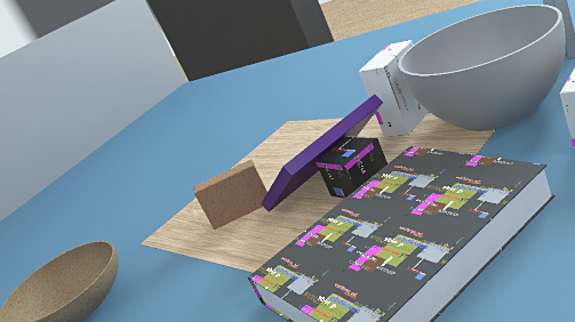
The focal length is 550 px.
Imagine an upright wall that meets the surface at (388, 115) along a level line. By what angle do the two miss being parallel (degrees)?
0
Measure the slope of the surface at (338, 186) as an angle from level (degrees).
90
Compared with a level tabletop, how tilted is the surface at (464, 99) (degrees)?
76
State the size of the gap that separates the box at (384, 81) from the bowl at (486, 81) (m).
0.007
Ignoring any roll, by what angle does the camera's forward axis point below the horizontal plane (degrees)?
23
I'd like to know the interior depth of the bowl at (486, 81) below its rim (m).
0.072
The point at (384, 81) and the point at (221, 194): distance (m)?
0.204
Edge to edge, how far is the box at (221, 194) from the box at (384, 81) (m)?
0.141
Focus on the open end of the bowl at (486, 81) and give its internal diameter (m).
0.143
